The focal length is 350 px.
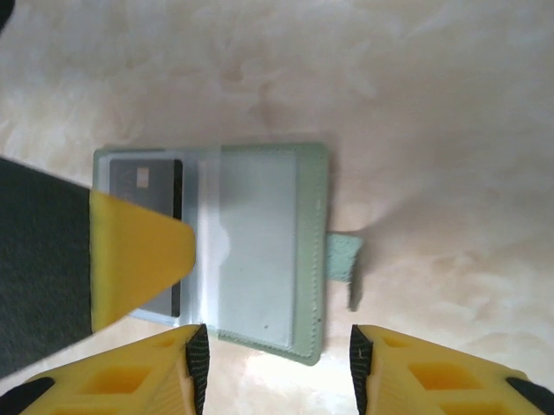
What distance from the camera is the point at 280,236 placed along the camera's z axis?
0.173m

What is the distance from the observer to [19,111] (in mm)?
269

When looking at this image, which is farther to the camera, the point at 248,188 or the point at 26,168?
the point at 248,188

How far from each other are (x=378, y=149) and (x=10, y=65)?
0.966 feet

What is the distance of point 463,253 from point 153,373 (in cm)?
12.3

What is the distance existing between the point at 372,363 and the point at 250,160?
0.411 feet

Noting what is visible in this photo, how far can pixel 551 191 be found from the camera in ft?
0.411

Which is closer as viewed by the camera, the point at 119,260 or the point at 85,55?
the point at 119,260

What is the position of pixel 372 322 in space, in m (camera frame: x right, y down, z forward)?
(0.043, 0.052, 0.155)

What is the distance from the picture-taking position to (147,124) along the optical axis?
0.210 m

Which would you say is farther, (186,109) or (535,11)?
(186,109)

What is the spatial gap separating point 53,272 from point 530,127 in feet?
0.525

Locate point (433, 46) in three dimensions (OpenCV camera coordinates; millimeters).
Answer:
(64, -66, 141)

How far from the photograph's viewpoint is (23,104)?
0.266 m

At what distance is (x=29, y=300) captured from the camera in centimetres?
7.7

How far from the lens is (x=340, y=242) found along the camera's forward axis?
0.161 m

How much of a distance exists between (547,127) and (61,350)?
0.168 metres

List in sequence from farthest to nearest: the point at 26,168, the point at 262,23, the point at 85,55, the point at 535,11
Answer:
the point at 85,55, the point at 262,23, the point at 535,11, the point at 26,168

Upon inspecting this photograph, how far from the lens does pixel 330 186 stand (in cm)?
16.2

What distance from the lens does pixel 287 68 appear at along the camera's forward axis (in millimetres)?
170

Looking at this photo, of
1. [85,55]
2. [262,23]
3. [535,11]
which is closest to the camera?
[535,11]

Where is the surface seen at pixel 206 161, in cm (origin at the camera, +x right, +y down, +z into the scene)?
(-3.9, -2.5, 19.2)

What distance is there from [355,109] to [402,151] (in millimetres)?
28
